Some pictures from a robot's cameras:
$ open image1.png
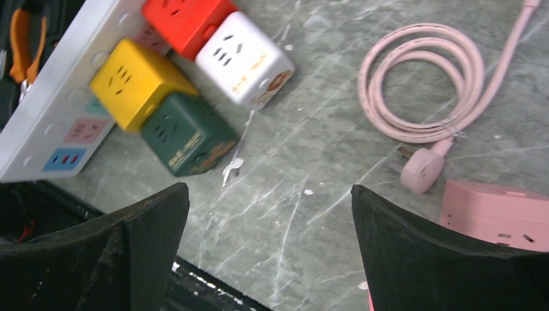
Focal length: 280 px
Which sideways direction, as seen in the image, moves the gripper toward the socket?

Left

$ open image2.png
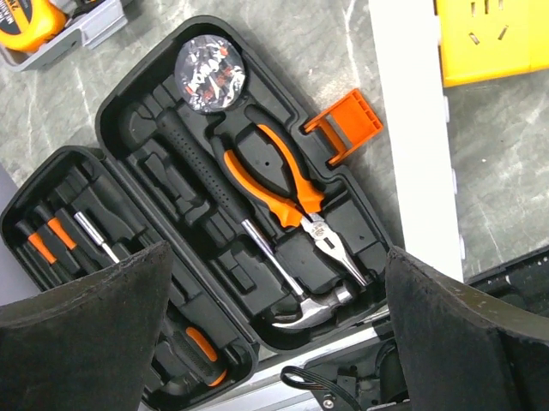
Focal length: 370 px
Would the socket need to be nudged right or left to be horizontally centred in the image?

Left

